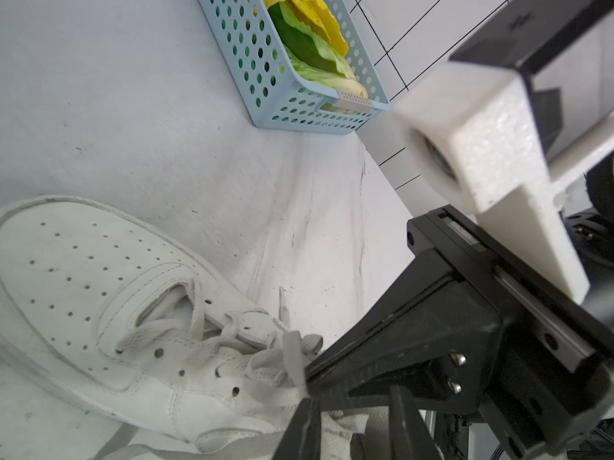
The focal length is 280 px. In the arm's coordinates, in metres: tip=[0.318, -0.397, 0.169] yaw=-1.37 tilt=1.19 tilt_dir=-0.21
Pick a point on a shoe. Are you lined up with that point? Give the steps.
Shoe: pixel (104, 309)
Where the gripper would land if lowered vertically: (250, 413)
Gap right in the picture ~ -0.065 m
Gap up in the picture ~ 0.038 m
Picture right, in the arm's axes = (cos(yaw), sin(yaw)) = (cos(-1.37), sin(-1.37)) = (0.199, -0.980)
Picture up, in the arm's axes = (-sin(yaw), cos(yaw)) = (0.980, 0.199)
Move = gap right * picture right + gap up * picture up = -0.065 * (0.199, -0.980) + 0.038 * (0.980, 0.199) = (0.024, 0.071) m
Target = tip + move = (0.318, -0.397) + (0.024, 0.071) = (0.342, -0.326) m
Distance to move = sqrt(0.024**2 + 0.071**2) = 0.075 m
Lined up (within 0.02 m)? 0.075 >= 0.02, so no
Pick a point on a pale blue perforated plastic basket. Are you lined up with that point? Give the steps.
Pale blue perforated plastic basket: pixel (284, 100)
Where the gripper would land if lowered vertically: (250, 413)
Gap right in the picture ~ 0.005 m
Gap up in the picture ~ 0.258 m
Picture right, in the arm's axes = (cos(yaw), sin(yaw)) = (cos(-1.37), sin(-1.37)) = (0.199, -0.980)
Picture up, in the arm's axes = (-sin(yaw), cos(yaw)) = (0.980, 0.199)
Move = gap right * picture right + gap up * picture up = 0.005 * (0.199, -0.980) + 0.258 * (0.980, 0.199) = (0.254, 0.046) m
Target = tip + move = (0.318, -0.397) + (0.254, 0.046) = (0.572, -0.351) m
Distance to move = sqrt(0.254**2 + 0.046**2) = 0.258 m
Lined up (within 0.02 m)? 0.258 >= 0.02, so no
